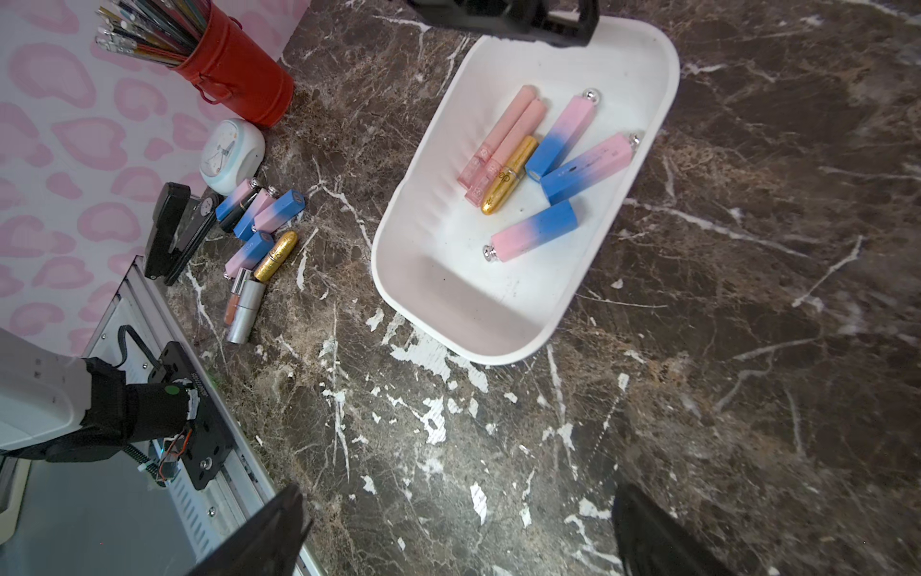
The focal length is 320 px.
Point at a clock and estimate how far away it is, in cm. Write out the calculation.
Position in the image: (231, 154)
Edges: (212, 189), (251, 123)
Size in the image = sqrt((251 - 212)**2 + (189 - 123)**2) = 77 px
Actual size ~ 10.3 cm
Depth = focal length * actual size / size in the image = 320 * 10.3 / 77 = 42.8 cm
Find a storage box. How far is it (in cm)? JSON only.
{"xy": [449, 289], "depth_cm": 30.9}
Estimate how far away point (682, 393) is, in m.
0.223
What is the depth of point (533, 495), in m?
0.248
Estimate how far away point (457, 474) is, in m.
0.275
